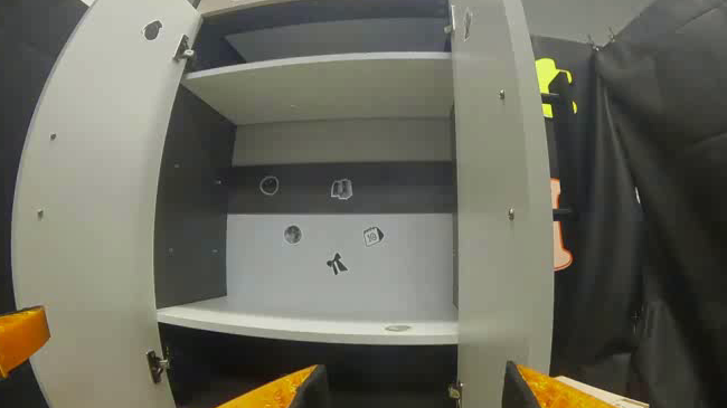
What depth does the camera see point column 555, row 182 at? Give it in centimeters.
95.1 cm

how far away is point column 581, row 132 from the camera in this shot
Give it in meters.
0.964 m

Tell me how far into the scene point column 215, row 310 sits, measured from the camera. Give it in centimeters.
54.9 cm

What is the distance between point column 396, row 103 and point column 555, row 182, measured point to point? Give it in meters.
0.596 m

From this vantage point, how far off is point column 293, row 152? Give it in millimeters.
773 mm

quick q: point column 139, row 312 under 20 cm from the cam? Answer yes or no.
no

